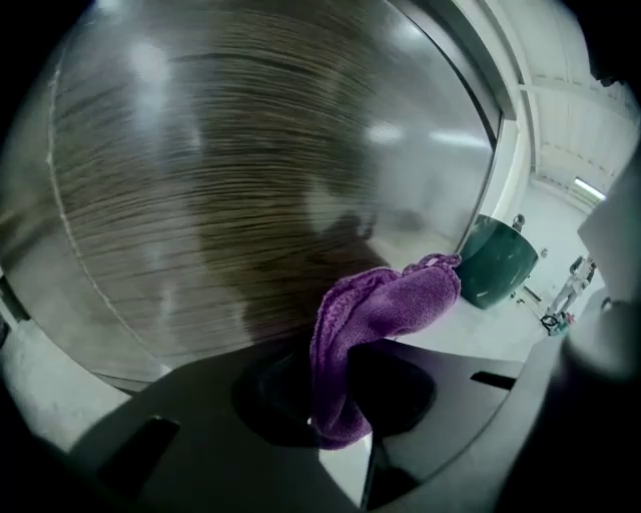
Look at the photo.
Prompt: does the spot at (308, 314) sit further than 50 millimeters away from the lens
(yes/no)
Response: Yes.

Prompt: does the spot at (286, 273) sit further than 200 millimeters away from the lens
(yes/no)
Response: No.

Prompt: does the spot at (224, 240) sit further than 30 millimeters away from the lens
(yes/no)
Response: Yes.

Prompt: does the spot at (384, 255) sit further than 300 millimeters away from the lens
(yes/no)
Response: No.

Prompt: does the spot at (261, 286) sit further than 39 millimeters away from the lens
(yes/no)
Response: Yes.

Prompt: does the spot at (199, 293) sit further than 40 millimeters away from the lens
(yes/no)
Response: Yes.

